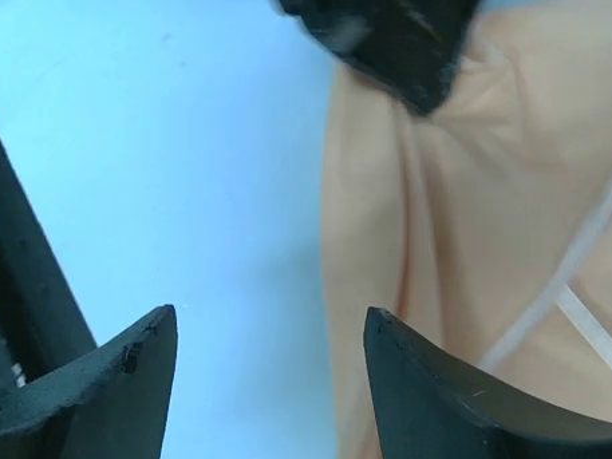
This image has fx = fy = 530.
How far into the scene is the napkin seen at (482, 242), counting from the camera?
(a) 26.5 in
(b) 15.3 in
(c) 8.9 in
(d) 45.8 in
Answer: c
Please tell me the depth of pixel (197, 27) as seen from the camera.
(a) 15.6 in
(b) 9.7 in
Answer: b
Between the napkin seen at (482, 242) and pixel (315, 150), what's the distance?
(a) 1.0 in
(b) 1.8 in
(c) 0.5 in
(d) 3.2 in
Answer: d
